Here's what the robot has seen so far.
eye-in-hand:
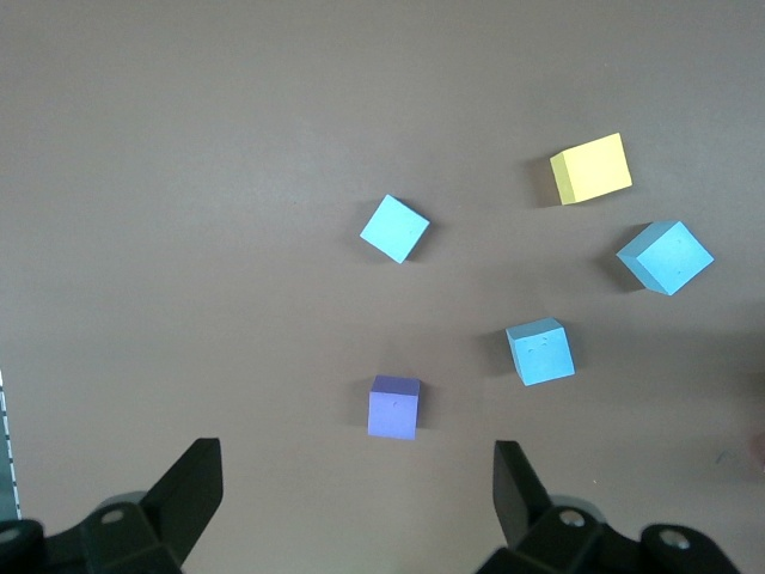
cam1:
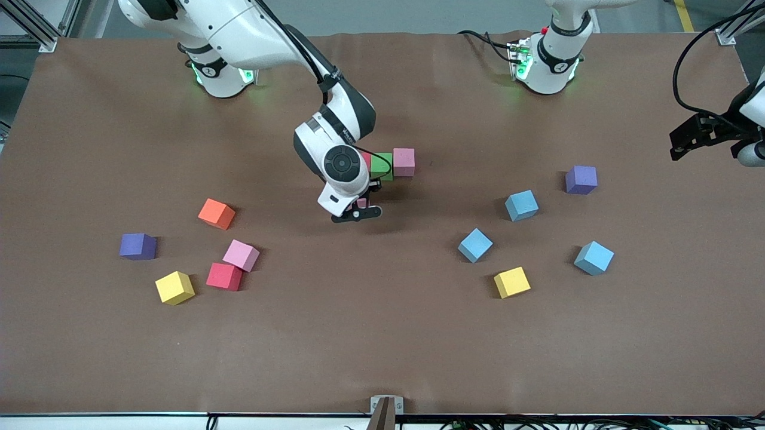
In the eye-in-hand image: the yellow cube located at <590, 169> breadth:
6.0 cm
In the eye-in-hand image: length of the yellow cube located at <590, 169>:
8.6 cm
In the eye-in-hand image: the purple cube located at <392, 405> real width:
6.2 cm
